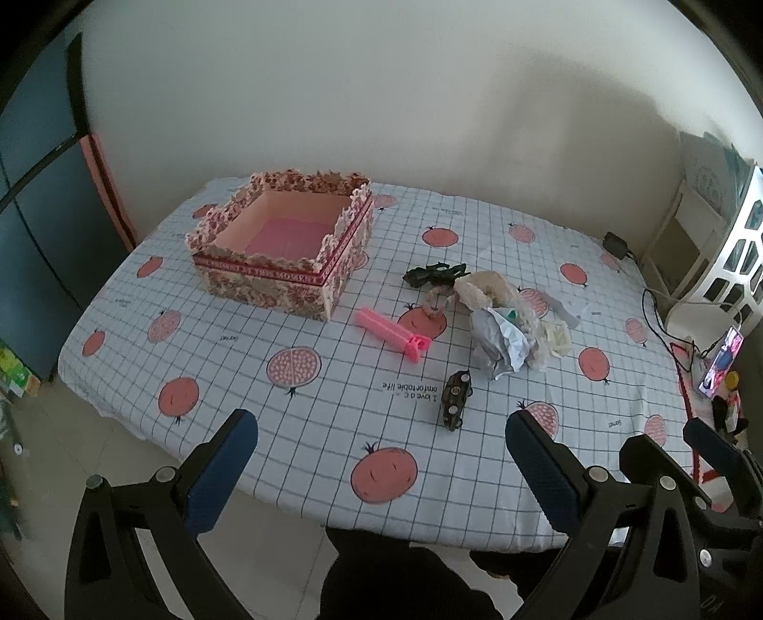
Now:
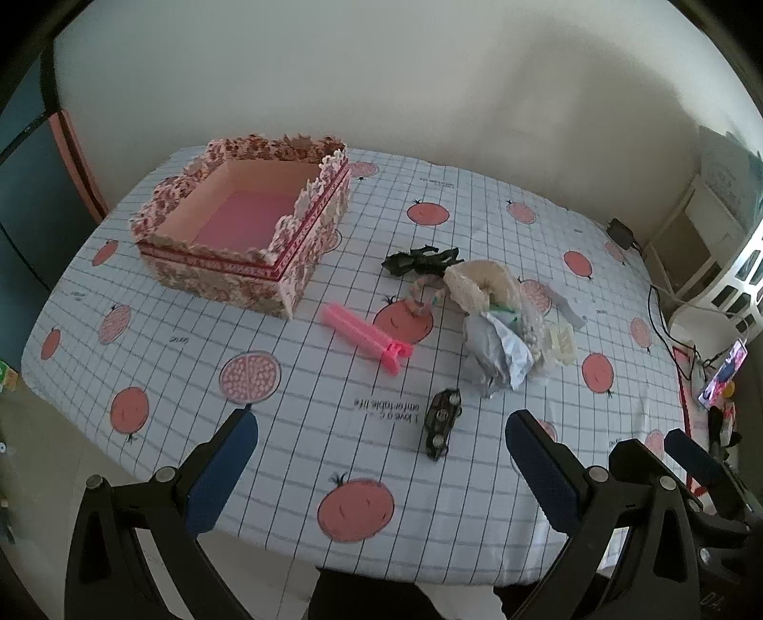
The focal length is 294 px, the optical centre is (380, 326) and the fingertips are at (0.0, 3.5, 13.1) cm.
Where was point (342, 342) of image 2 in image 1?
[372, 338]
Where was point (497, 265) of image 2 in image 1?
[497, 274]
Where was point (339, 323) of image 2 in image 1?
[370, 323]
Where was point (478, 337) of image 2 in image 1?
[481, 326]
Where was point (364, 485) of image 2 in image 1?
[391, 453]
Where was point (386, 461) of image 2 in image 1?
[410, 433]
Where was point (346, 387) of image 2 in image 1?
[376, 373]
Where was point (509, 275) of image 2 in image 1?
[508, 282]
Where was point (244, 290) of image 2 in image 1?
[291, 295]
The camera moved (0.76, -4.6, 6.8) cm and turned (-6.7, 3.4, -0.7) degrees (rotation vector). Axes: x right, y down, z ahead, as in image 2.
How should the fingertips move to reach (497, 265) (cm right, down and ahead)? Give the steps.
In image 1: (497, 274)
Lens distortion: small
Without the rotation = (497, 274) rotated by (6.7, -3.4, 0.7) degrees = (481, 241)
Shift in y = 241 - 265 = -24 px
Pixels from centre = 241 - 326 = -85 px
Depth = (focal length × move down - pixels from centre × move ahead) / shift = (294 × (-4.6) - (-85) × 6.8) / (-24) = (-1352.4 - (-578)) / (-24) = -774.4 / (-24) = 32.3 cm
Right of the camera ≈ 13.8 cm
Down from the camera ≈ -7.2 cm
Offset = (right, down, depth) - fingertips = (13.8, -7.2, 32.3) - (0.0, 3.5, 13.1) = (13.8, -10.7, 19.2) cm
Would the fingertips close on that exact spot? no
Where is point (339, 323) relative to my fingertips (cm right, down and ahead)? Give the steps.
In image 1: (370, 323)
Lens distortion: small
Without the rotation = (370, 323) rotated by (6.7, -3.4, 0.7) degrees = (353, 288)
Shift in y = 288 - 323 = -35 px
Pixels from centre = 288 - 326 = -38 px
Depth = (focal length × move down - pixels from centre × move ahead) / shift = (294 × (-4.6) - (-38) × 6.8) / (-35) = (-1352.4 - (-258.4)) / (-35) = -1094 / (-35) = 31.3 cm
Right of the camera = (x - centre x) × depth / focal length = (339 - 380) × 31.3 / 294 = -4.4 cm
Down from the camera = (y - centre y) × depth / focal length = (323 - 326) × 31.3 / 294 = -0.3 cm
Offset = (right, down, depth) - fingertips = (-4.4, -0.3, 31.3) - (0.0, 3.5, 13.1) = (-4.4, -3.8, 18.2) cm
Would the fingertips close on that exact spot? no
